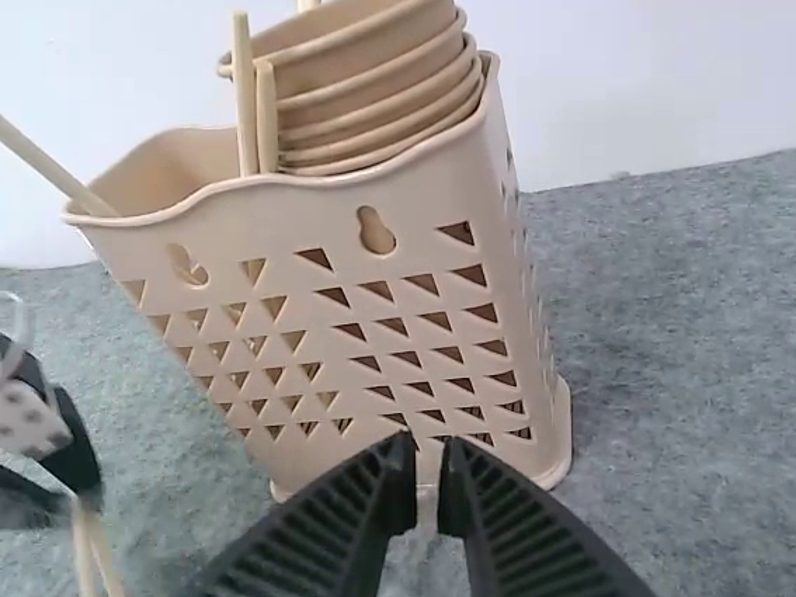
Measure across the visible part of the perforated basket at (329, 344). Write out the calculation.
Physical size ≈ 14.1 cm
Edge pixels: (169, 344), (531, 266)
Size in the image = √((531 − 169)² + (344 − 266)²) = 370 px
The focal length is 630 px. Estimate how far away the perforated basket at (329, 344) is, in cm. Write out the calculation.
Distance = focal length × physical size / size in the image = 630 × 14.1 / 370 = 24.0 cm
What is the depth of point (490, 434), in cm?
26.4
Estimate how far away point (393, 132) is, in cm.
18.6
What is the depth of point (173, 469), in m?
0.322
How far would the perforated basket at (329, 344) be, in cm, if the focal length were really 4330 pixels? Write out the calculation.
Distance = focal length × physical size / size in the image = 4330 × 14.1 / 370 = 165.0 cm
